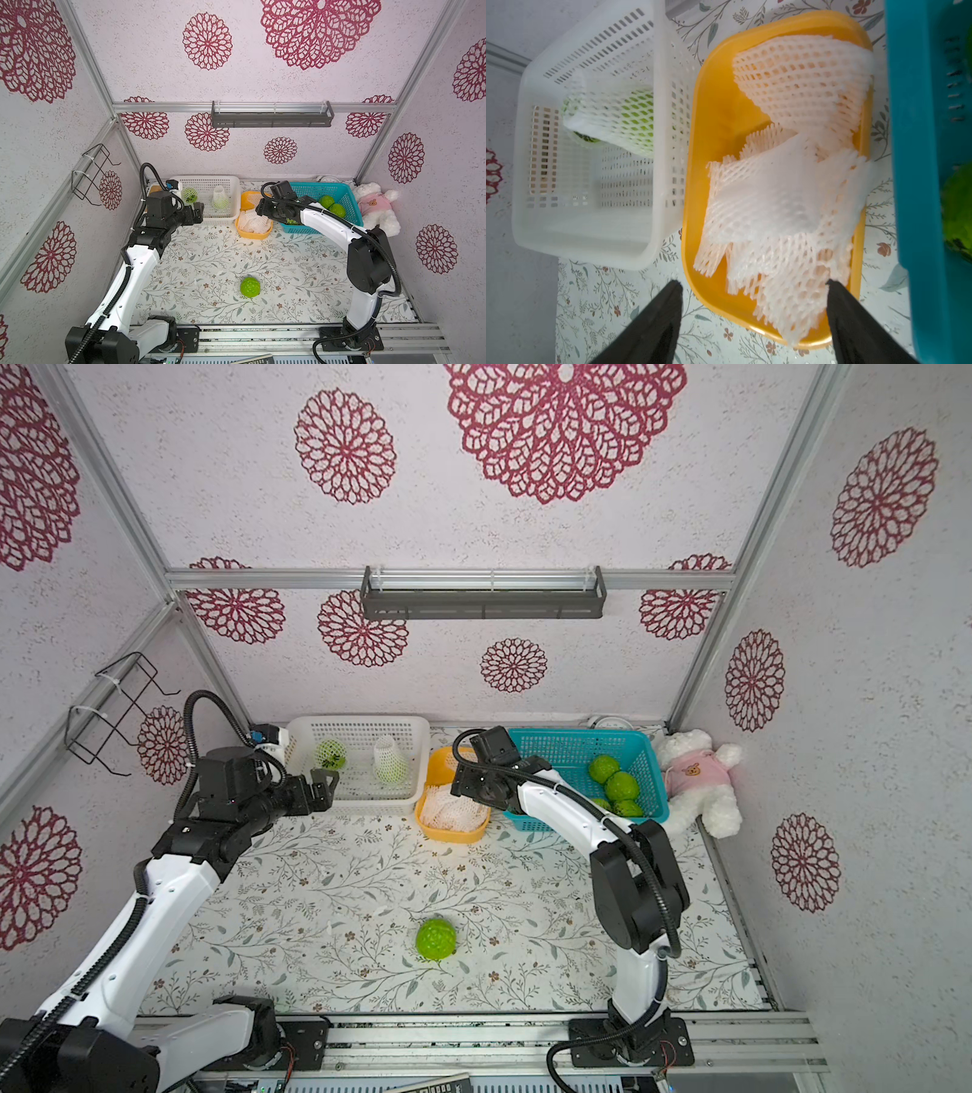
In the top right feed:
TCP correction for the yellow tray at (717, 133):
Left: 4.5 cm and up: 2.6 cm.
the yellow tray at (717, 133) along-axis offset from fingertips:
17.1 cm.
